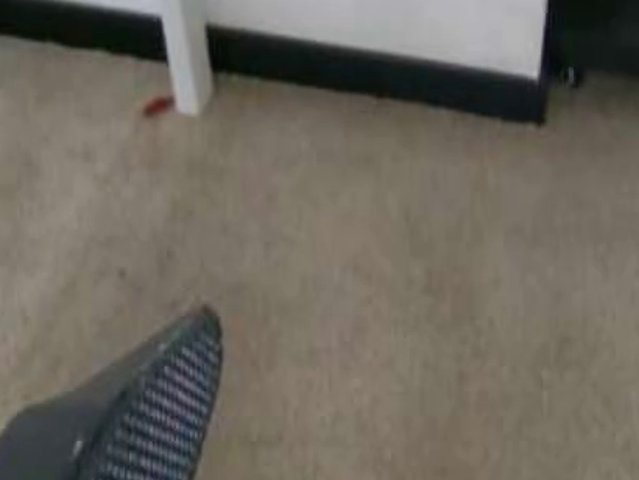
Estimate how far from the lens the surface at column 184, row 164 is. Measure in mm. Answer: 908
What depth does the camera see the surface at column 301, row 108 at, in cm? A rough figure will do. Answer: 98
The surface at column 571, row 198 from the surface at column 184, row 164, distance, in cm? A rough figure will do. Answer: 44
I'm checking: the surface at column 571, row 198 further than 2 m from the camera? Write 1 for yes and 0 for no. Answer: 0
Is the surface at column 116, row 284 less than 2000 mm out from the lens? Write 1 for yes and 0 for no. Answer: 1
